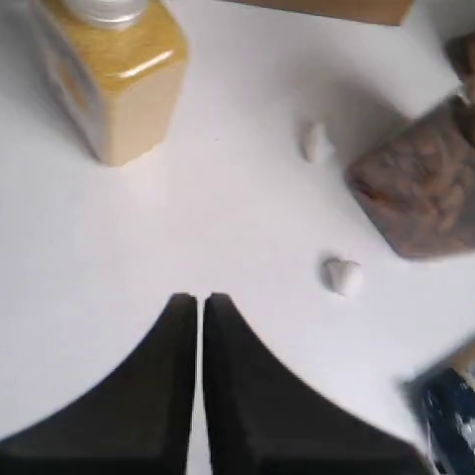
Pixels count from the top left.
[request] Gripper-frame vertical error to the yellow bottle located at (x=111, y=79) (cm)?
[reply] up: 5.3 cm
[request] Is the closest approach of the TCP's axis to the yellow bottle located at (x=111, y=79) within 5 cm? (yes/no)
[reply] no
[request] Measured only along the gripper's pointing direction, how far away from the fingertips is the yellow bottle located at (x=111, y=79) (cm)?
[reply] 15.2 cm
